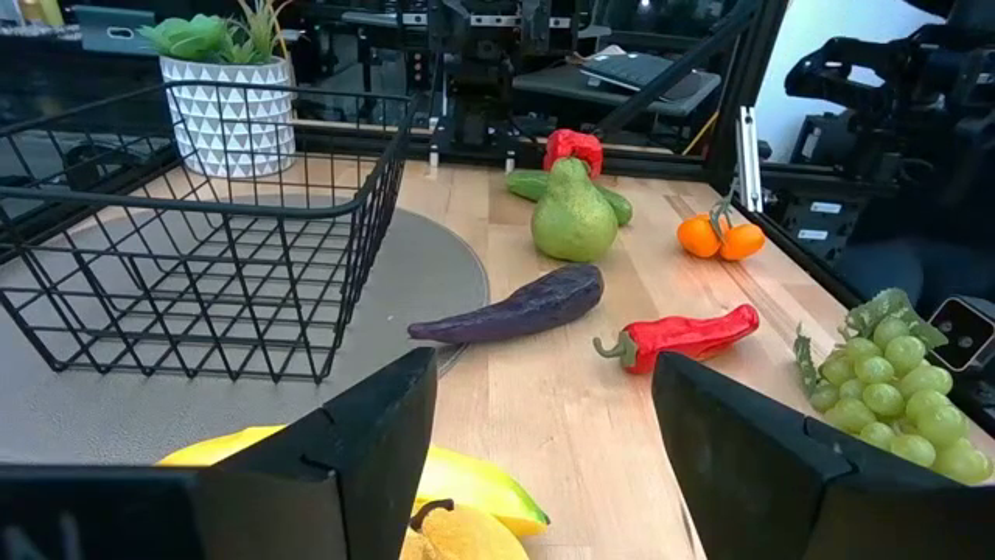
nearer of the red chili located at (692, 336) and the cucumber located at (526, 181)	the red chili
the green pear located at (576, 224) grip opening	7.8 cm
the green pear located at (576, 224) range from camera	47.1 cm
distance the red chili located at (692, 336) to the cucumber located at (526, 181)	32.2 cm
